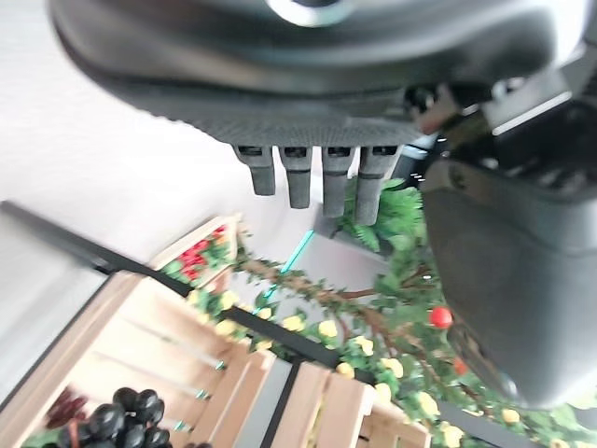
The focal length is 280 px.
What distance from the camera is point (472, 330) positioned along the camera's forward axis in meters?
0.09

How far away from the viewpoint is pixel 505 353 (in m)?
0.08

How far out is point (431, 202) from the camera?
7.6 centimetres

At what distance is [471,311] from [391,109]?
6.0cm

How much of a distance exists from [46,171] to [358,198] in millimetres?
736

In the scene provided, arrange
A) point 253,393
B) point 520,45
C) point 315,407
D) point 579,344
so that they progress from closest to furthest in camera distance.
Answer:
point 520,45
point 579,344
point 315,407
point 253,393

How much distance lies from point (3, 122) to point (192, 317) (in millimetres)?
476

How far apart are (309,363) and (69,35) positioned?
487mm

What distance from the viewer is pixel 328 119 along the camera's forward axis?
2.41 inches

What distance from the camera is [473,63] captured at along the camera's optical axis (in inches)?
1.76

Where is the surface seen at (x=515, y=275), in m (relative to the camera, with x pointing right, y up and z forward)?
(0.044, -0.009, 0.062)

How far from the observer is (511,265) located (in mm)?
61

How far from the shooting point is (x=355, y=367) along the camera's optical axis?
45.4 centimetres

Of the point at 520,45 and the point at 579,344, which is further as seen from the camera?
the point at 579,344

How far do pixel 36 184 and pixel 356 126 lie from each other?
2.552ft

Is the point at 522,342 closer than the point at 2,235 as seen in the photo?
Yes

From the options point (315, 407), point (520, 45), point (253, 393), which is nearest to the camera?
point (520, 45)

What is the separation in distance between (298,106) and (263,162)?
77 millimetres

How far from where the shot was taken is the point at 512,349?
7.3 centimetres

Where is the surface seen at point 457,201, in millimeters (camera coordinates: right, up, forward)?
(35, 8, 68)

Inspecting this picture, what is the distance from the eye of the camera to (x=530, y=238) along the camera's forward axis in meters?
0.06

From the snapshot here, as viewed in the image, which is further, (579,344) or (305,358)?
(305,358)

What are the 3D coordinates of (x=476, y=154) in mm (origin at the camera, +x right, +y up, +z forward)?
(34, 16, 58)
